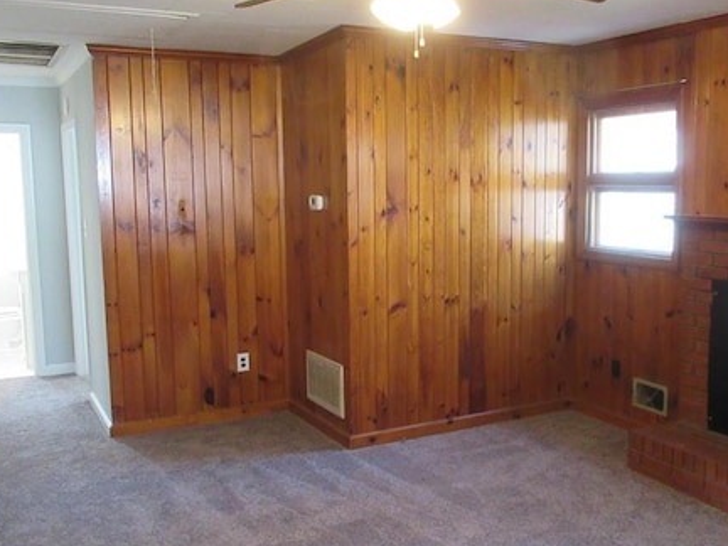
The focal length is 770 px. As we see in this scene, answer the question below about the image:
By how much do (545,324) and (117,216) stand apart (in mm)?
2754

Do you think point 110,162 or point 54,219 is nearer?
point 110,162

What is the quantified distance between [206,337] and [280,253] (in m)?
0.73

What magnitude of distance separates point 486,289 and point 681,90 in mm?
1593

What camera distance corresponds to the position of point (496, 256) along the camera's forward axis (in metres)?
4.77

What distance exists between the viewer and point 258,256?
512 centimetres

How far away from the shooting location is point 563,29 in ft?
13.9

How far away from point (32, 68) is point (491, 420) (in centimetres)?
410

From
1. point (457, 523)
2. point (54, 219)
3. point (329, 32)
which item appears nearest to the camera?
point (457, 523)

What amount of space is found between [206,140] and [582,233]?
247 cm

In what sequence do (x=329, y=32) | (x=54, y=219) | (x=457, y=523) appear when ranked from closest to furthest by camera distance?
(x=457, y=523)
(x=329, y=32)
(x=54, y=219)

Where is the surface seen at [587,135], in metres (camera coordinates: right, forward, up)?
(1.43, 4.88, 0.88)

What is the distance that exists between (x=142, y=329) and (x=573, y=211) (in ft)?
9.31

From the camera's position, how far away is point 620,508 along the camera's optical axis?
11.6 ft

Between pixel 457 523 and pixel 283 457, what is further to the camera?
pixel 283 457

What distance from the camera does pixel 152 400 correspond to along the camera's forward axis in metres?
4.90

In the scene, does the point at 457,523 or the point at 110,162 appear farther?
the point at 110,162

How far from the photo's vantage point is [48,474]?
4.21m

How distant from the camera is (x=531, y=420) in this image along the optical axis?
488 cm

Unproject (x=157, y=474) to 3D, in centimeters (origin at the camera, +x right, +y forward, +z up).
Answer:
(-109, 415, -107)

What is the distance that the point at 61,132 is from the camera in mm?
6262

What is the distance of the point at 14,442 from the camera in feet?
15.6

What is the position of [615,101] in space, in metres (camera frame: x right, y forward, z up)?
(1.52, 4.61, 1.03)
